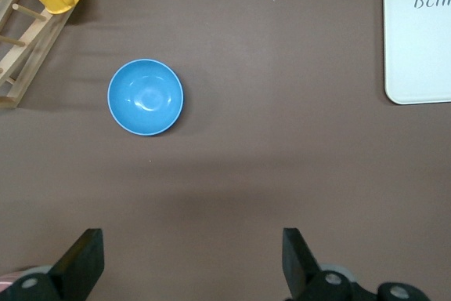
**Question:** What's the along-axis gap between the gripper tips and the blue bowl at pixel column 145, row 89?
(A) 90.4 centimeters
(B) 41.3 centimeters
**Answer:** B

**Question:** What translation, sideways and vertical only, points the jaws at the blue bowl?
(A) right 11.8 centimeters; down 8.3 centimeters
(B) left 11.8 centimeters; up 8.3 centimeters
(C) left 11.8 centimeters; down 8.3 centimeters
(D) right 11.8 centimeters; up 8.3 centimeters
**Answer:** B

